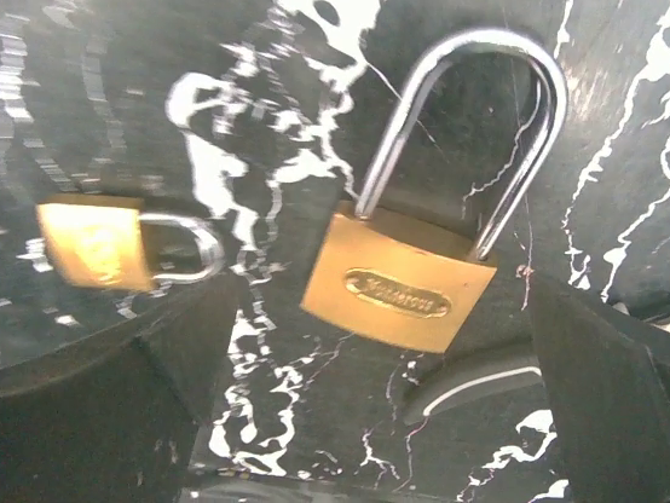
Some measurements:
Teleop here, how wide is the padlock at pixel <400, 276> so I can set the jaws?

50 mm.

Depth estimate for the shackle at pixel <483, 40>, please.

142 mm.

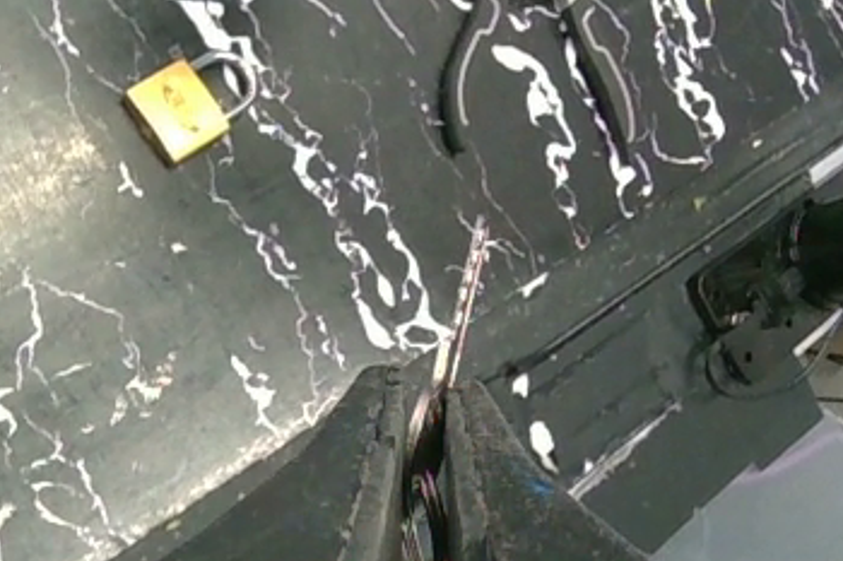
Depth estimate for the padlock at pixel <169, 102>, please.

447 mm.

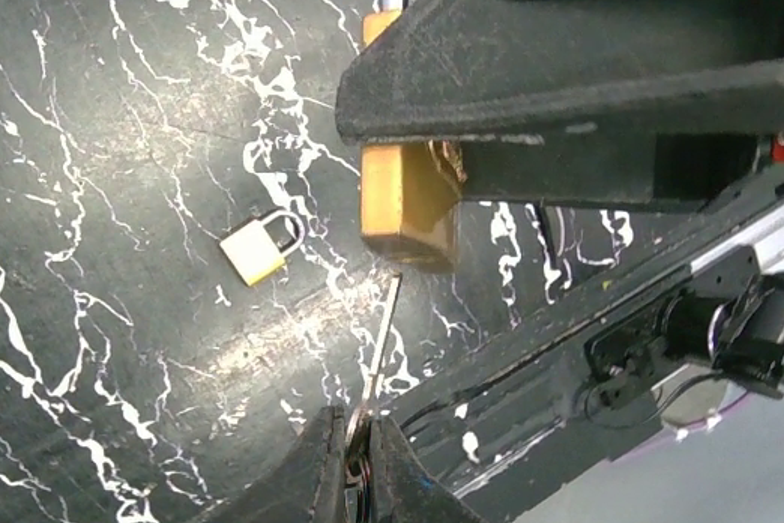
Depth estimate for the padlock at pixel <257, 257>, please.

446 mm.

